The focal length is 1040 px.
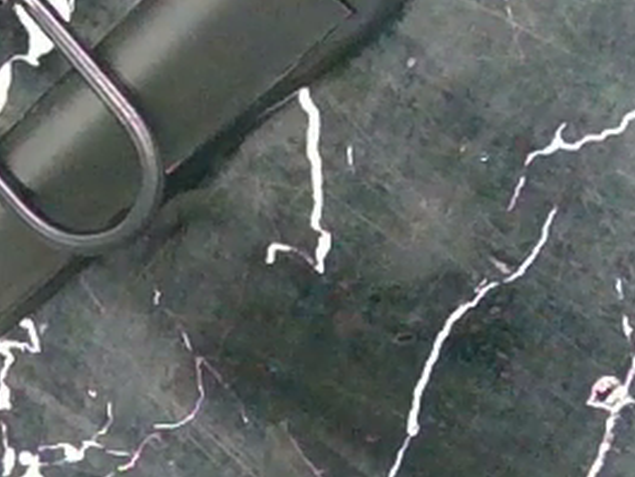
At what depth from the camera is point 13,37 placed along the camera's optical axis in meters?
0.182

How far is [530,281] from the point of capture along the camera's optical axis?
169 mm

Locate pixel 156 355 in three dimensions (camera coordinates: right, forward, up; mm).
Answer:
(-30, 191, -22)

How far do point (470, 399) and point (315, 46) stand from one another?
0.062m

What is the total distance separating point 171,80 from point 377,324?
0.054 metres

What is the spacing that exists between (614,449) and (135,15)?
100 mm

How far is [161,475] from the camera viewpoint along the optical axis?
197mm

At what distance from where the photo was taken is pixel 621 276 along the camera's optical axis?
6.51 inches

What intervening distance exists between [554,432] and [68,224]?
0.085m

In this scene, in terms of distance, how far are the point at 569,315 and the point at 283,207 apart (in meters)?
0.048

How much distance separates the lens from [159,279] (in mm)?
186

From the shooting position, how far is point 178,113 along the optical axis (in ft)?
0.523

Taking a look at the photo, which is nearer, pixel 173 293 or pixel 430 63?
pixel 430 63

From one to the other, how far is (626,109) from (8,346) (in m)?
0.118

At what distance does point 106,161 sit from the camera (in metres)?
0.163

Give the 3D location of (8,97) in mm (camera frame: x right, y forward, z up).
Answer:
(-57, 186, 26)

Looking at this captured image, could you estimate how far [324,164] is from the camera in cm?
17.3

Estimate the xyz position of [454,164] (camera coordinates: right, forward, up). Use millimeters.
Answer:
(20, 168, 11)

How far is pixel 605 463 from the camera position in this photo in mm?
173

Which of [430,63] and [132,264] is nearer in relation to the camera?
[430,63]
